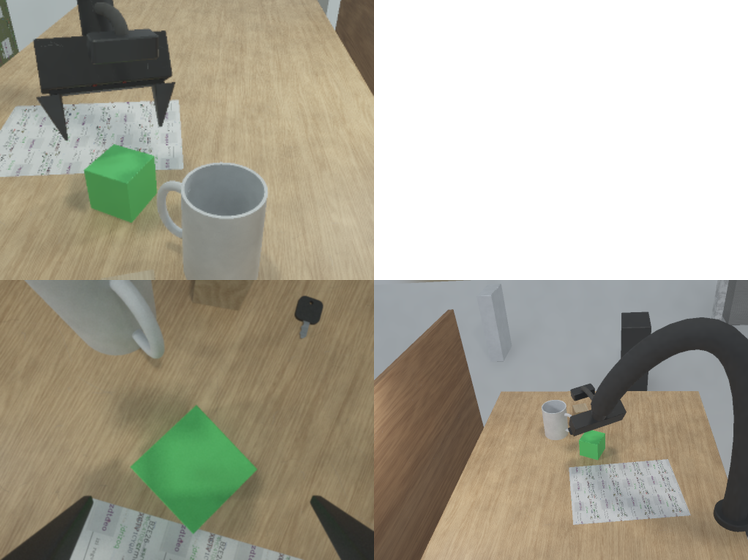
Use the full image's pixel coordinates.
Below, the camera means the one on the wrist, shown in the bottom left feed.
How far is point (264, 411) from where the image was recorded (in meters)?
0.203

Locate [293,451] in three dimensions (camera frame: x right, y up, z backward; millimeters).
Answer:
(107, -31, -202)

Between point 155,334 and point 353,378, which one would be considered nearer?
point 155,334

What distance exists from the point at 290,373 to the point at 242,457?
0.122m

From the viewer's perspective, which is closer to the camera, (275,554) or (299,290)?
(275,554)

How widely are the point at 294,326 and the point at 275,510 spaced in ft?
0.619

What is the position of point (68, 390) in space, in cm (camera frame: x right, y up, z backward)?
(-11.4, 2.8, -19.3)

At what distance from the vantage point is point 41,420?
189mm

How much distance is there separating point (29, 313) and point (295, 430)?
0.937 feet

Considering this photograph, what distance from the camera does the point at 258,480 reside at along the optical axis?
19.8 cm

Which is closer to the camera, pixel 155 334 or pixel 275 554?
pixel 155 334

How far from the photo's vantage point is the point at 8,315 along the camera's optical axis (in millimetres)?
194

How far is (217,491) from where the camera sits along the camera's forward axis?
135 millimetres

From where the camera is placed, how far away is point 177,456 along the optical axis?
135mm

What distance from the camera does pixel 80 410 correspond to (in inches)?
7.57

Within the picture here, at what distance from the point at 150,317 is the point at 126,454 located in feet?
0.413

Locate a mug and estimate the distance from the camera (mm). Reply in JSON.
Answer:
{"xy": [107, 313], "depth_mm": 133}

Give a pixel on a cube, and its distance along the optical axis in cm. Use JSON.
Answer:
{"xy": [194, 469], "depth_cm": 13.5}

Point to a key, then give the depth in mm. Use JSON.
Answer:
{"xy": [308, 313], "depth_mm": 210}

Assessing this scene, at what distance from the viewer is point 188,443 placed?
0.136 meters
